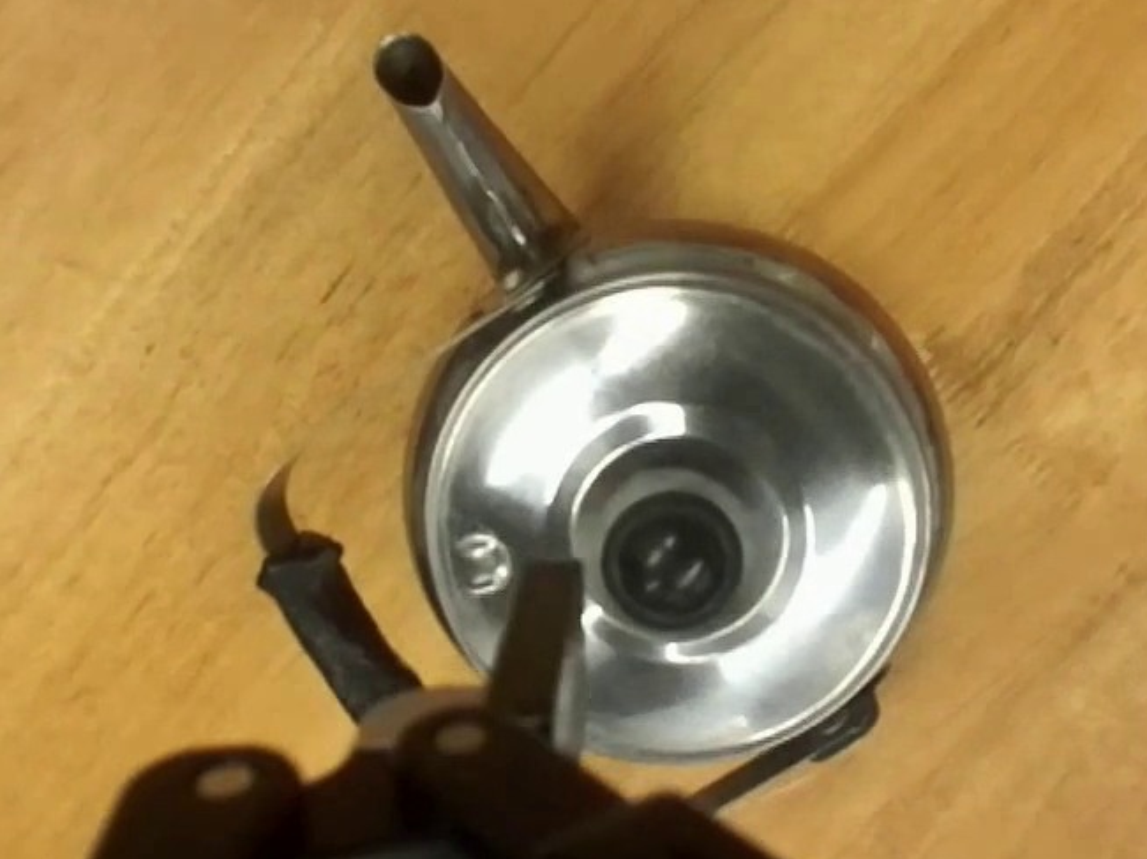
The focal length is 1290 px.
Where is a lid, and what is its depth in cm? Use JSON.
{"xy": [683, 438], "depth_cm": 22.7}
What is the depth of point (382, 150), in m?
0.300
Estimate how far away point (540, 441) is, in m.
0.232
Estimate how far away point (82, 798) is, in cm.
33.2
